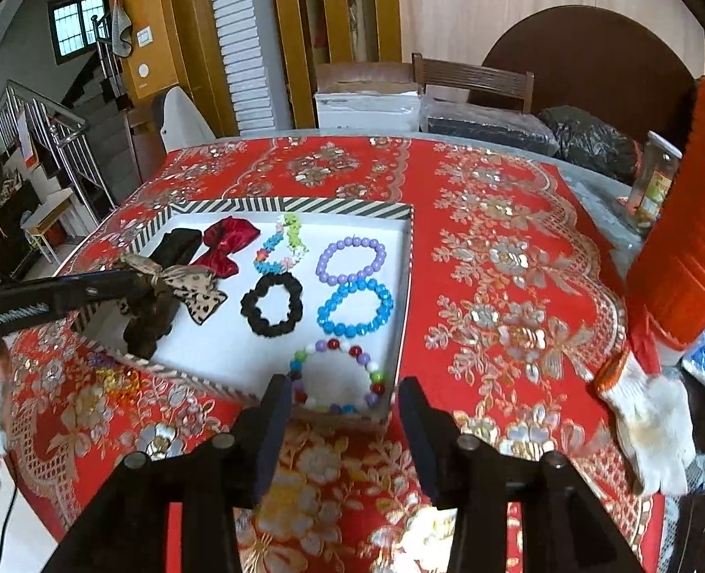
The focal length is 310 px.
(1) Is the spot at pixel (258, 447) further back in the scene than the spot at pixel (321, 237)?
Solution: No
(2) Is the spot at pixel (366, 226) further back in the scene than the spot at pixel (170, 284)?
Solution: Yes
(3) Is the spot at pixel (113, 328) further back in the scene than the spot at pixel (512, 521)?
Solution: Yes
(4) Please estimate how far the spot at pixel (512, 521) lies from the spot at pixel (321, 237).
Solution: Roughly 12.6 inches
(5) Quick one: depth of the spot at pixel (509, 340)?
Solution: Roughly 9.1 inches
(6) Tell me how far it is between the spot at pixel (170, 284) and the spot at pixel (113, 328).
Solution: Roughly 4.0 inches
